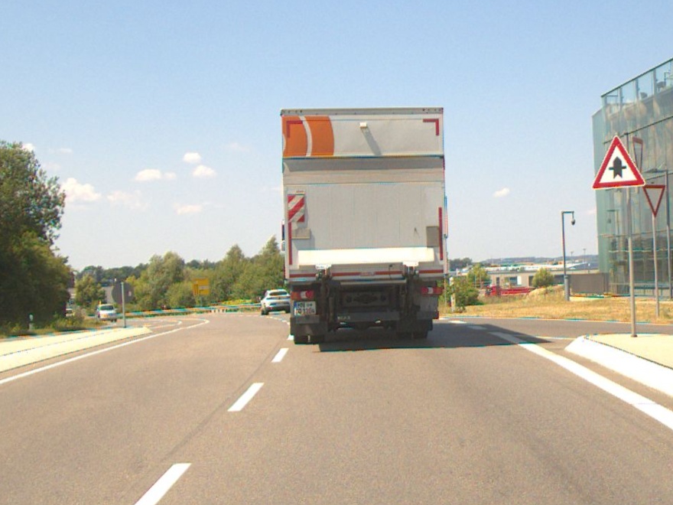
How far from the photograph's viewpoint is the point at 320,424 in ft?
35.9

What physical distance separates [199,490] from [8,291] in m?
76.4

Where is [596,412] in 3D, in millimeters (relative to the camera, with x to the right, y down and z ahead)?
(2321, 1364, 10881)

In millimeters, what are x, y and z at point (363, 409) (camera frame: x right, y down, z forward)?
(266, 1441, 11940)

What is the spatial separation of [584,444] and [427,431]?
1.50 metres

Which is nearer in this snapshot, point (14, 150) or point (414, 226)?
point (414, 226)

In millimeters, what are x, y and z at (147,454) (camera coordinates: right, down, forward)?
(-1431, 1462, 9689)

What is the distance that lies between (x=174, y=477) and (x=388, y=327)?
1336 centimetres

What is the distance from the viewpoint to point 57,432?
37.5 feet

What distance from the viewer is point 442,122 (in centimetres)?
1893

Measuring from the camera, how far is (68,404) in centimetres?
1379

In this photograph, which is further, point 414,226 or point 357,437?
point 414,226

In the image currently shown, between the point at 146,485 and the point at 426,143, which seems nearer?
the point at 146,485

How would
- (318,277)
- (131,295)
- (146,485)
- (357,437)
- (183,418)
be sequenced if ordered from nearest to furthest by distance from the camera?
(146,485), (357,437), (183,418), (318,277), (131,295)

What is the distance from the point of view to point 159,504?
7.58 m

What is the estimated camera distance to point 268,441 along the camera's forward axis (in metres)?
9.97

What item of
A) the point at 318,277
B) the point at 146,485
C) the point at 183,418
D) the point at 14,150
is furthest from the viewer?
the point at 14,150

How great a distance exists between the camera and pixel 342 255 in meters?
18.8

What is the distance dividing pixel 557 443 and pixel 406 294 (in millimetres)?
9815

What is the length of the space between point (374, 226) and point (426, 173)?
1.11 meters

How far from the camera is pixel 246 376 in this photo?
16104 millimetres

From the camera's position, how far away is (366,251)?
18.8 m

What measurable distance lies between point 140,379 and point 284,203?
144 inches
